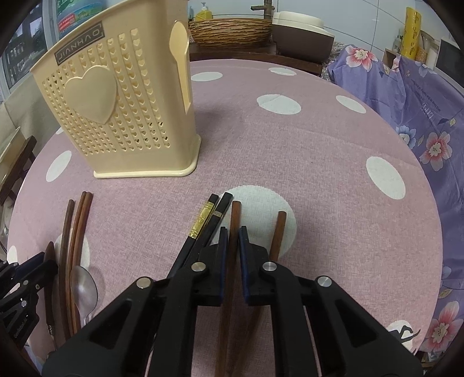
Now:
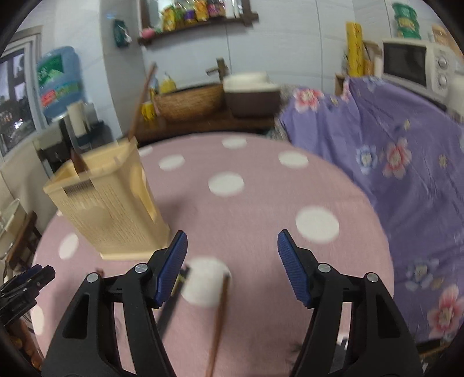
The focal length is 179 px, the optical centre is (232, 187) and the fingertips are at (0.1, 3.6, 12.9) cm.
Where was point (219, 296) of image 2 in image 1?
[271, 237]
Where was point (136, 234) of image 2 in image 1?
[154, 132]
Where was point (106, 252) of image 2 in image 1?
[102, 169]
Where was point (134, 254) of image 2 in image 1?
[143, 170]
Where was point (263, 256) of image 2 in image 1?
[335, 196]
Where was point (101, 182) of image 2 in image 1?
[119, 23]
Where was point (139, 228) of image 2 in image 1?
[162, 121]
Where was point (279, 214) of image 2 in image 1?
[347, 152]
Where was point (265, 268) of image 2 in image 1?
[338, 211]
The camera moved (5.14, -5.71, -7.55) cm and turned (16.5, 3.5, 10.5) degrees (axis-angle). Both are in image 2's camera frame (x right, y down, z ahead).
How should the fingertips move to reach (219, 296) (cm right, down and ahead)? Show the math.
Match in image 1: (271, 237)
Lens distortion: too large to triangulate
Estimated depth ≈ 18.4 cm
Right of the camera ≈ -1.6 cm
Down from the camera ≈ 13.0 cm
Offset = (right, down, depth) - fingertips = (-1.6, 13.0, 18.4) - (0.1, 3.6, 12.9) = (-1.7, 9.4, 5.5) cm
Is that point where the fingertips would close? no
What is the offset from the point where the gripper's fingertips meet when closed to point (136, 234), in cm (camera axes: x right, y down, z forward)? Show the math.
Match in image 1: (154, 132)
Lens distortion: too large to triangulate
Estimated depth ≈ 20.1 cm
Right of the camera ≈ -12.4 cm
Down from the camera ≈ 6.1 cm
Offset = (right, down, depth) - fingertips = (-12.4, 6.1, 20.1) - (0.1, 3.6, 12.9) = (-12.5, 2.5, 7.2) cm
Is that point where the fingertips would close? no
